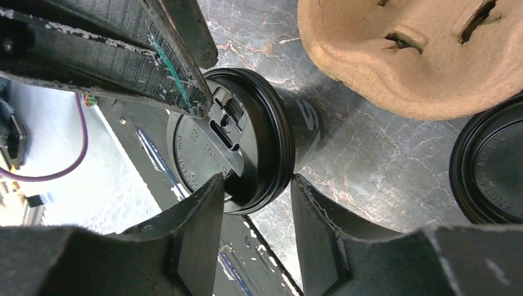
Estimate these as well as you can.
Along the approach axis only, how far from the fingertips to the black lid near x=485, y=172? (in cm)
0.6
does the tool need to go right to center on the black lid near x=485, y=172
Yes
